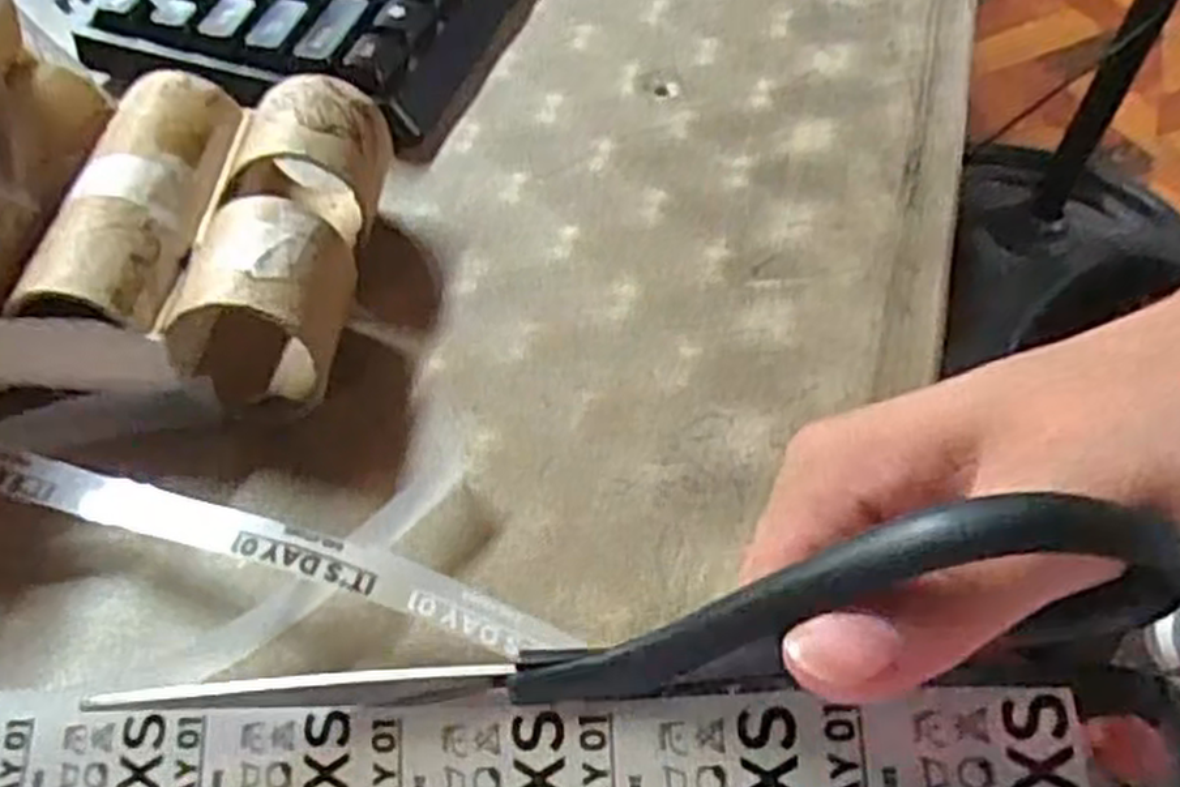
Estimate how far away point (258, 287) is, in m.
0.26
